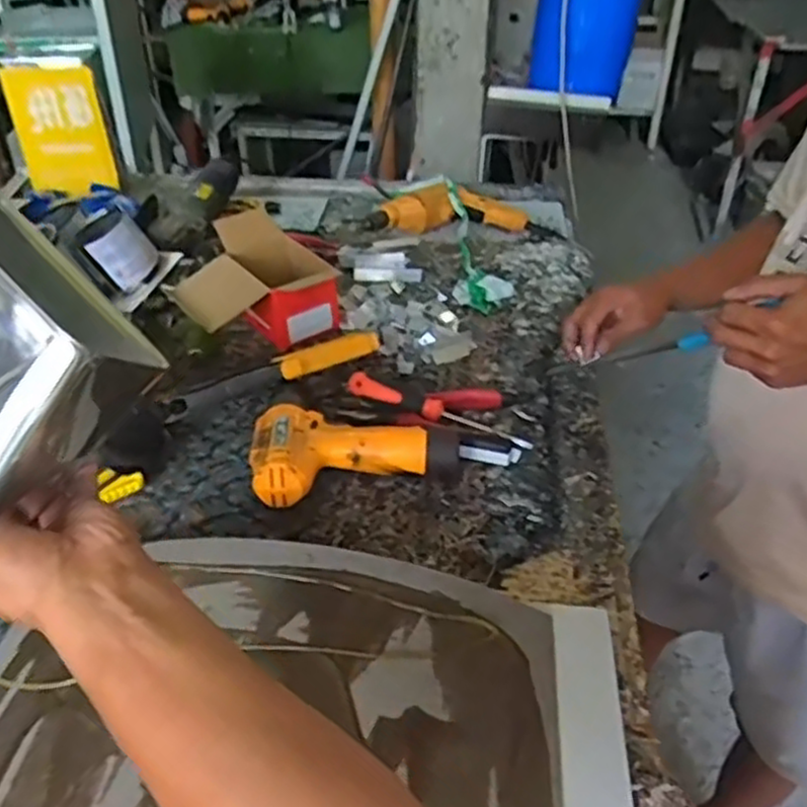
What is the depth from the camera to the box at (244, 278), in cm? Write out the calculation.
Edge pixels: (213, 225), (338, 328)
True size parallel to the image plane: about 20.4 cm
Size in the image = sqrt((338 - 213)^2 + (328 - 225)^2) = 162 px
Focal length: about 740 px
Depth = focal length * true size / size in the image = 740 * 20.4 / 162 = 93.2 cm
